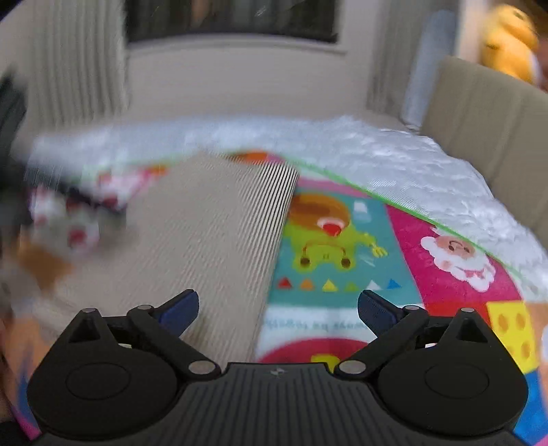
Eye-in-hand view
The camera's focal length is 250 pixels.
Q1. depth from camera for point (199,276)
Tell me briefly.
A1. The camera depth at point (199,276) is 21.1 centimeters.

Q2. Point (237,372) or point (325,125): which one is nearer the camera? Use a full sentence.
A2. Of point (237,372) and point (325,125), the one in front from the camera's view is point (237,372).

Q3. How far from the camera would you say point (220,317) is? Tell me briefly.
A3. The camera sees point (220,317) at a depth of 18.8 centimeters.

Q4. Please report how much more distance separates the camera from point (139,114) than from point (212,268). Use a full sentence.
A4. The depth offset of point (139,114) relative to point (212,268) is 87.3 centimeters.

